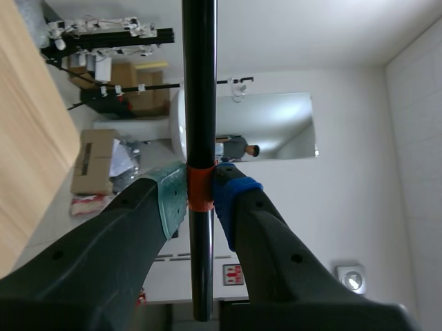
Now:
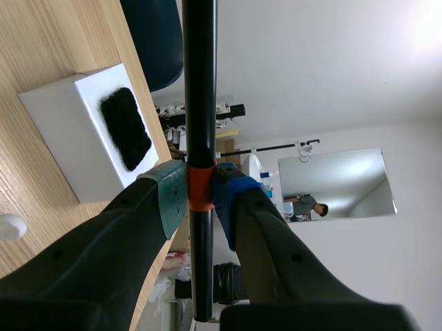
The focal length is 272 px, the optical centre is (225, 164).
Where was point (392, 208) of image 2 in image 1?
[313, 151]
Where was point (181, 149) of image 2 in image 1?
[99, 78]
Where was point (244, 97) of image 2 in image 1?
[173, 20]
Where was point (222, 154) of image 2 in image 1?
[148, 87]
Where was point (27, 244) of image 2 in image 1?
out of view
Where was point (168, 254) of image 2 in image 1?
[85, 197]
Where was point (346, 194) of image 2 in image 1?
[275, 136]
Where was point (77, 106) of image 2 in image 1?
out of view
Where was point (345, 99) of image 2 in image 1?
[283, 36]
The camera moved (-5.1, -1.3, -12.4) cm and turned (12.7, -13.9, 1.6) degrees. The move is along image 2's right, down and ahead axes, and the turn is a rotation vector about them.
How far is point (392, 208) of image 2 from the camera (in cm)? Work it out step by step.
In image 1: (313, 151)
Lens distortion: small
Without the rotation = (313, 151) rotated by (-12.7, 13.9, -1.6) degrees = (396, 210)
Disparity in x = 396 - 392 = 4 px, too small to triangulate
Depth ≈ 237.7 cm
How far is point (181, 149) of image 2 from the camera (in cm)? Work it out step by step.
In image 1: (99, 78)
Lens distortion: small
Without the rotation = (99, 78) rotated by (-12.7, 13.9, -1.6) degrees = (175, 147)
Disparity in x = 175 - 181 = -6 px, too small to triangulate
Depth ≈ 226.5 cm
